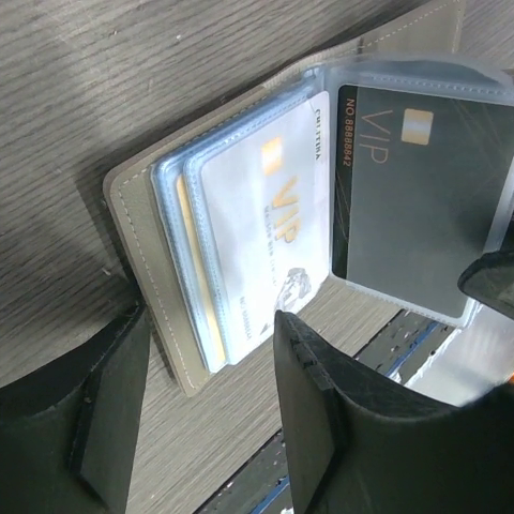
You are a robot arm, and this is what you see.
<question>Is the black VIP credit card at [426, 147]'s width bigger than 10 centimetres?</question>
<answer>No</answer>
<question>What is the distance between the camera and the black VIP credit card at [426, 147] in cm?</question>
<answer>14.3 centimetres</answer>
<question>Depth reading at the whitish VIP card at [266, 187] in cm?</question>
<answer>14.7 centimetres</answer>
